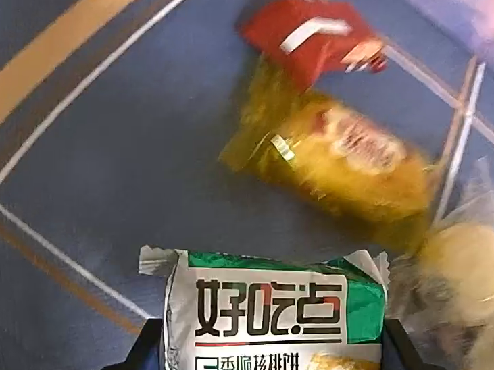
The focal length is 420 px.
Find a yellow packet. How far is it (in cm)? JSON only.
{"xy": [307, 143], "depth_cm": 17.6}
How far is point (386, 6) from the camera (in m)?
0.281
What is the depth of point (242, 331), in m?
0.101
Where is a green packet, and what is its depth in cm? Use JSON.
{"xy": [269, 353], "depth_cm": 10.2}
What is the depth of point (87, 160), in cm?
17.9
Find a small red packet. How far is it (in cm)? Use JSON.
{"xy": [311, 39], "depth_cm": 19.3}
